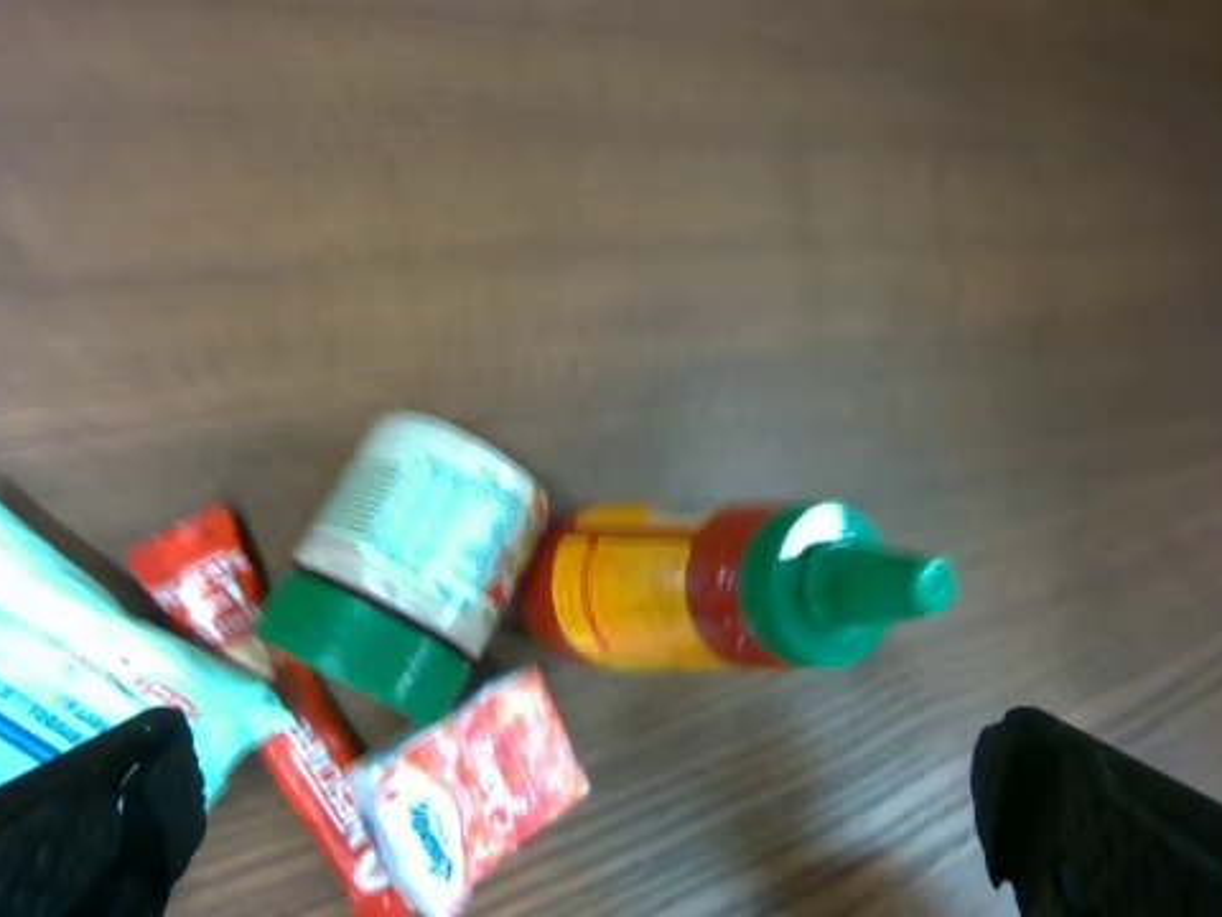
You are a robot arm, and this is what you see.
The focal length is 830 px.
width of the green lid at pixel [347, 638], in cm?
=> 2.4 centimeters
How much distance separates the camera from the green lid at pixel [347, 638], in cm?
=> 23.3 centimeters
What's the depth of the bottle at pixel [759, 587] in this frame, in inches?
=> 8.1 inches
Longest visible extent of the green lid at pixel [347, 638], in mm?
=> 61 millimeters
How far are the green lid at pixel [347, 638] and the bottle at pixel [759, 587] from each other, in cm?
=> 11.6 centimeters
